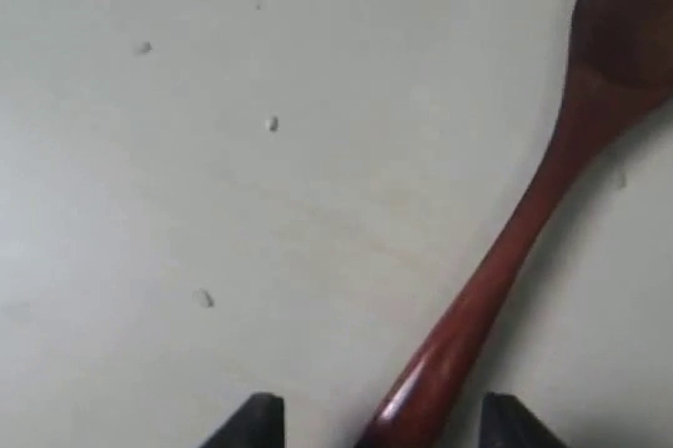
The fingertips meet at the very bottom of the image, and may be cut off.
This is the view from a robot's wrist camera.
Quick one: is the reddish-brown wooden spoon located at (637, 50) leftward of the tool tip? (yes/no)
No
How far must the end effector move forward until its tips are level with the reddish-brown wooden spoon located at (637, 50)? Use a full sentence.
The reddish-brown wooden spoon located at (637, 50) lies ahead of the gripper tips, along the gripper axis, by 0.053 meters.
